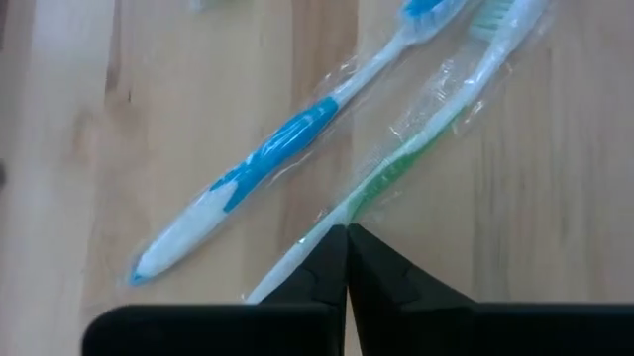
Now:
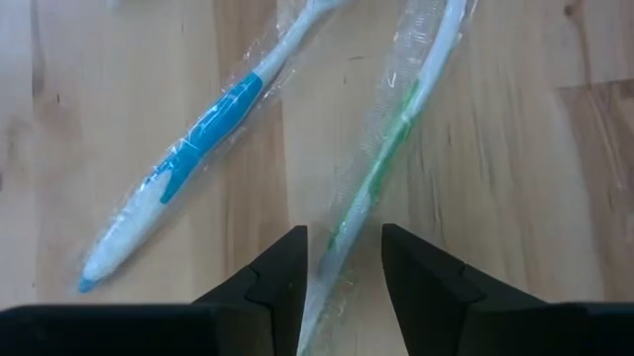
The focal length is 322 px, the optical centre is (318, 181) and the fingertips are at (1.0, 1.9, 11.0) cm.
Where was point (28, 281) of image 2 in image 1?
[77, 268]
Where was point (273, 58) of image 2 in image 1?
[351, 86]
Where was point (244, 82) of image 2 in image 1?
[320, 106]
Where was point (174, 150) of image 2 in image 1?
[244, 163]
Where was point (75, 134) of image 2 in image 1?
[142, 133]
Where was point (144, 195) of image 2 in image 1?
[206, 202]
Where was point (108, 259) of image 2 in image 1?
[164, 257]
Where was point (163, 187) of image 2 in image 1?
[227, 197]
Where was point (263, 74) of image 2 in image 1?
[339, 100]
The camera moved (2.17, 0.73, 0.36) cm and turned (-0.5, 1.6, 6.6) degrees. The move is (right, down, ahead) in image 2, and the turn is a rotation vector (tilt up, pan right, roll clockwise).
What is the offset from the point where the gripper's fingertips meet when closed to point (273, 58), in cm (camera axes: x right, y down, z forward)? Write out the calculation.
Match in image 1: (351, 86)
Lens distortion: small
With the camera's turn undone = (351, 86) rotated by (0.5, -1.6, -6.6) degrees = (331, 80)
Shift in x = 331 - 273 = 58 px
Pixels from centre = 331 - 318 = 13 px
Depth = (focal length * move right - pixels from centre * move ahead) / shift = (322 * 2.17 - 13 * 0.36) / 58 = (698.74 - 4.68) / 58 = 694.06 / 58 = 12.0 cm
Right of the camera = (x - centre x) * depth / focal length = (273 - 318) * 12.0 / 322 = -1.7 cm
Down from the camera = (y - centre y) * depth / focal length = (58 - 181) * 12.0 / 322 = -4.6 cm
Offset = (right, down, depth) - fingertips = (-1.7, -4.6, 12.0) - (1.0, 1.9, 11.0) = (-2.7, -6.5, 1.0) cm
Would closing now pinch that exact spot? no
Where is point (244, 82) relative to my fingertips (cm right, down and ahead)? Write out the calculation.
Match in image 1: (320, 106)
Lens distortion: small
With the camera's turn undone = (320, 106) rotated by (0.5, -1.6, -6.6) degrees = (302, 104)
Shift in x = 302 - 244 = 58 px
Pixels from centre = 302 - 318 = -16 px
Depth = (focal length * move right - pixels from centre * move ahead) / shift = (322 * 2.17 - (-16) * 0.36) / 58 = (698.74 - (-5.76)) / 58 = 704.5 / 58 = 12.1 cm
Right of the camera = (x - centre x) * depth / focal length = (244 - 318) * 12.1 / 322 = -2.8 cm
Down from the camera = (y - centre y) * depth / focal length = (82 - 181) * 12.1 / 322 = -3.7 cm
Offset = (right, down, depth) - fingertips = (-2.8, -3.7, 12.1) - (1.0, 1.9, 11.0) = (-3.8, -5.6, 1.1) cm
Would closing now pinch that exact spot? no
